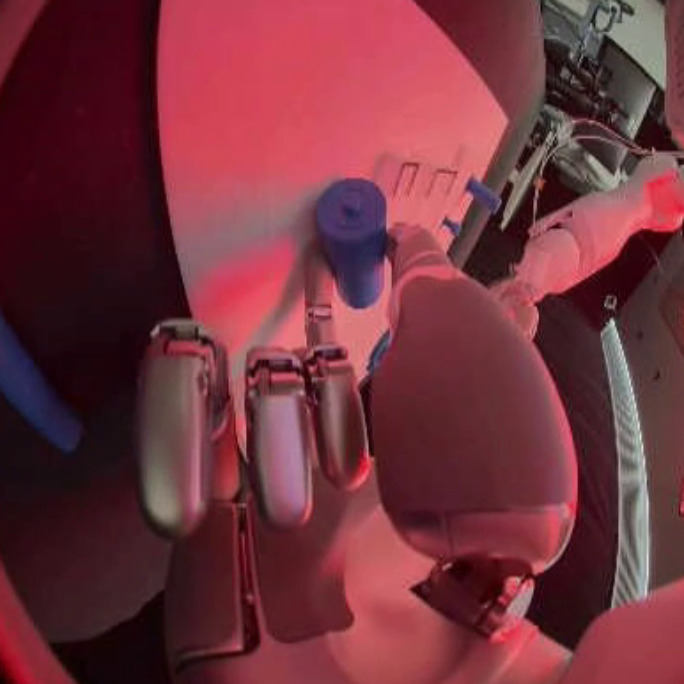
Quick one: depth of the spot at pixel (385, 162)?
Estimated at 12.1 cm.

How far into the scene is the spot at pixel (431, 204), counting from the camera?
Somewhere near 15.8 cm.

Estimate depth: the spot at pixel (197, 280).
Around 8.2 cm.

